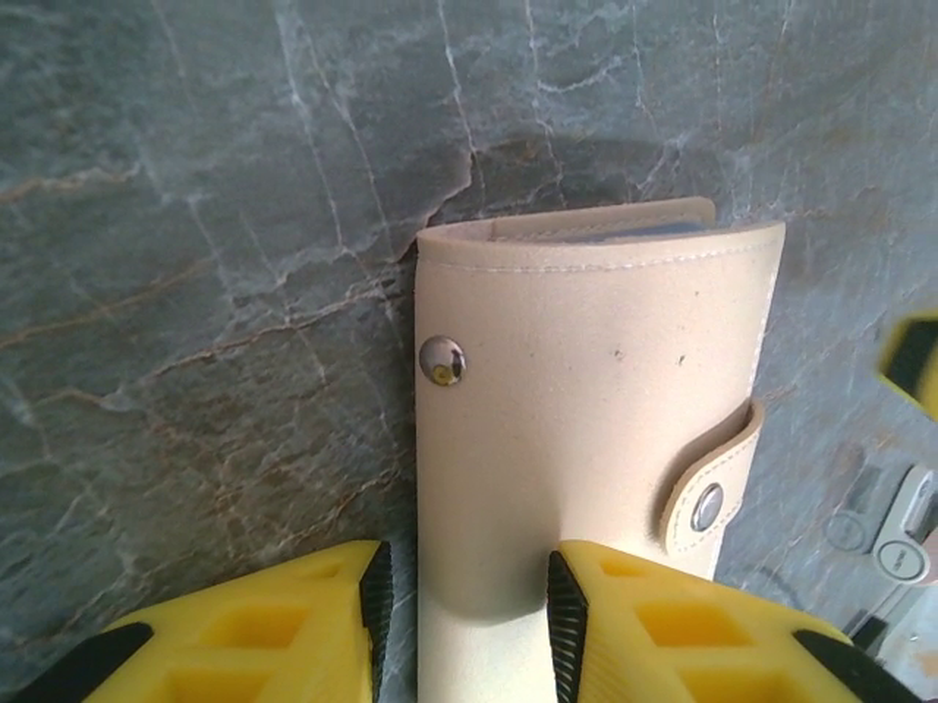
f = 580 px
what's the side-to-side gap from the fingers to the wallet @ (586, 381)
Right by 1.6 cm
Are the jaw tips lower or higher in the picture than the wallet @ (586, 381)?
Lower
